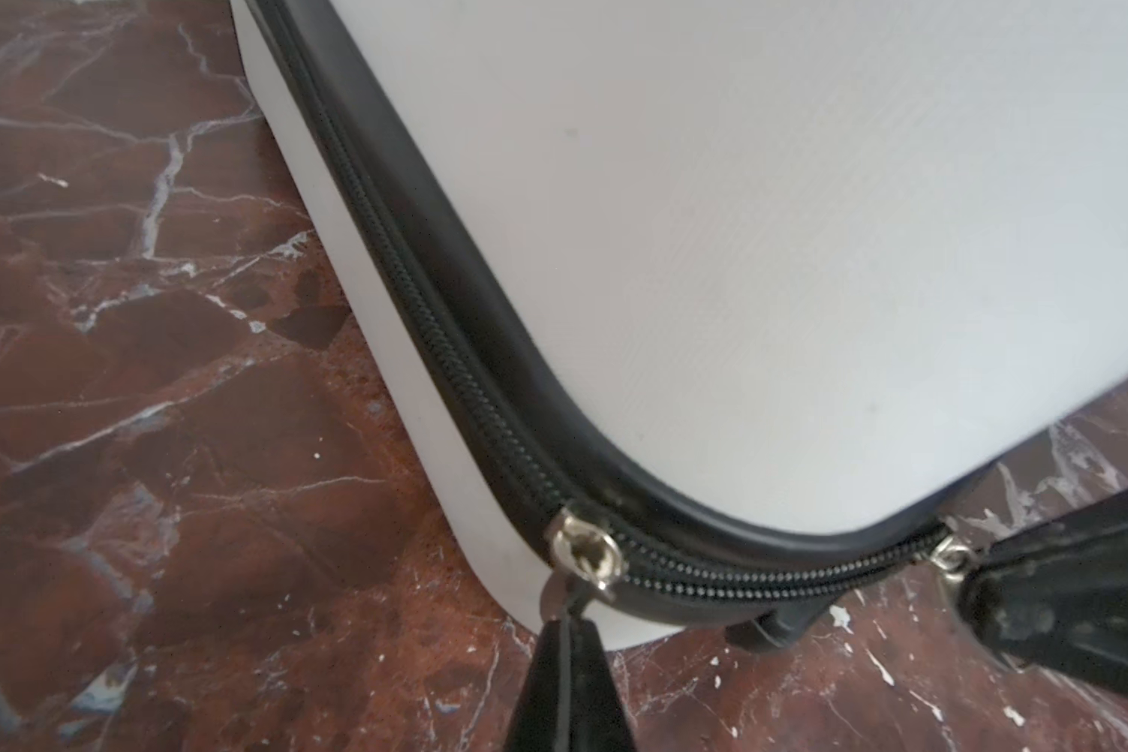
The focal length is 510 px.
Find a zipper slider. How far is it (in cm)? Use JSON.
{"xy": [586, 557], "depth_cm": 7.9}
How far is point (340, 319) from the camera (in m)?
0.224
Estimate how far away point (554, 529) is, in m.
0.080
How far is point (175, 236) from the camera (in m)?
0.223
